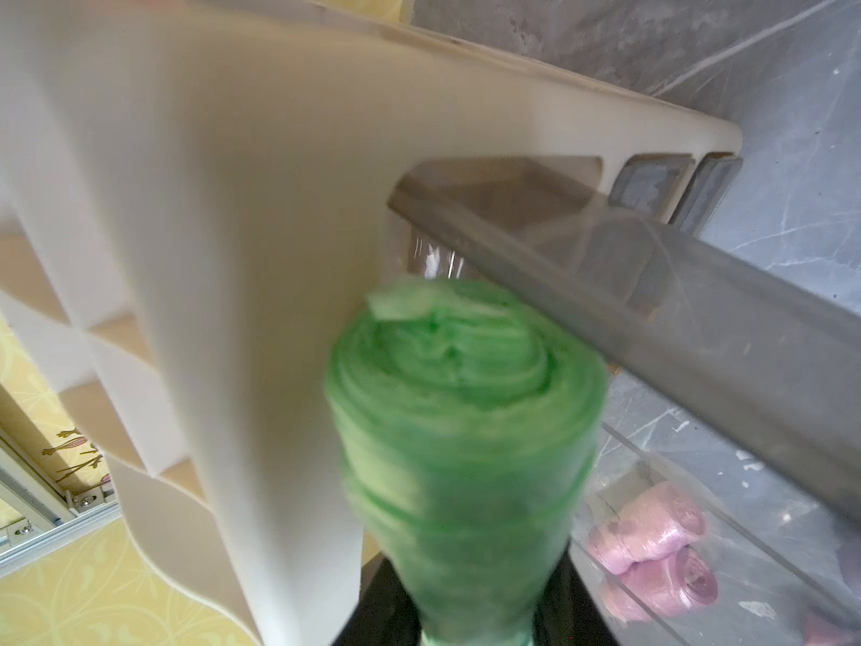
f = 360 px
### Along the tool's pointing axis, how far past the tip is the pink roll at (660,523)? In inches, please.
4.5 inches

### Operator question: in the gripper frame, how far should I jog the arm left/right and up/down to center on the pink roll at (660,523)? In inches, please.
right: 5.4 inches / down: 5.9 inches

